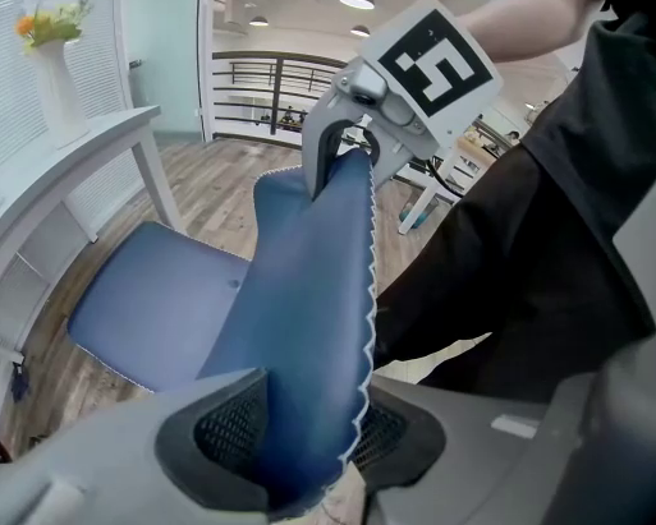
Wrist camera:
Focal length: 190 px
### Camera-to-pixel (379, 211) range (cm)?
158

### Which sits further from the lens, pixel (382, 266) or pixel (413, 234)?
pixel (413, 234)

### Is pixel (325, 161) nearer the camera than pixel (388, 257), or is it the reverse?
pixel (325, 161)

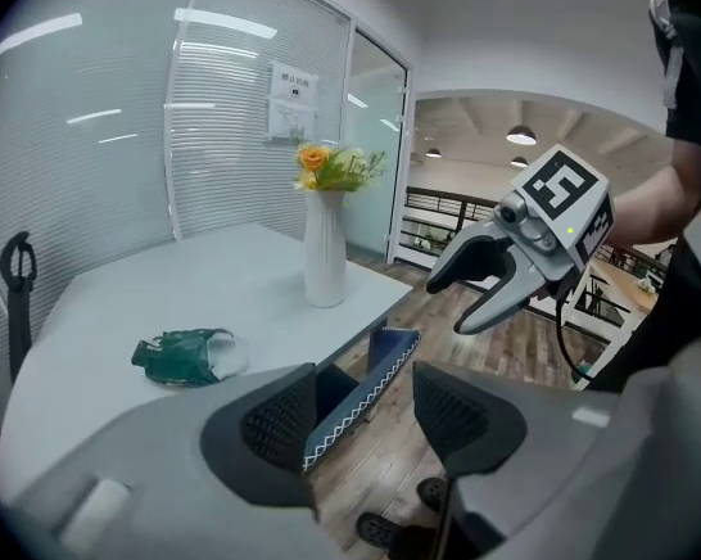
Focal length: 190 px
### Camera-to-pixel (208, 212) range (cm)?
88

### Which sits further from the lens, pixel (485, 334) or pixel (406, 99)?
pixel (406, 99)

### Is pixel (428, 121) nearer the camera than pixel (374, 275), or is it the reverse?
pixel (374, 275)

